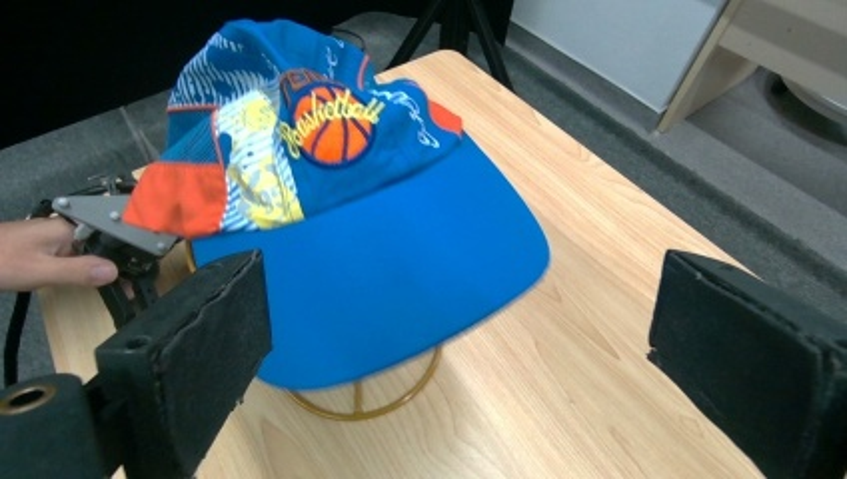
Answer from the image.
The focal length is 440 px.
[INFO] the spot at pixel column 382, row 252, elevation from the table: 24 cm
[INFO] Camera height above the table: 37 cm
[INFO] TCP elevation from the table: 28 cm
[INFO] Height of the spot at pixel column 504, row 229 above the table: 23 cm
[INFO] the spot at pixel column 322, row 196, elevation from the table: 24 cm
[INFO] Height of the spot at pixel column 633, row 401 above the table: 0 cm
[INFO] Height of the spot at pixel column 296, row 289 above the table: 23 cm
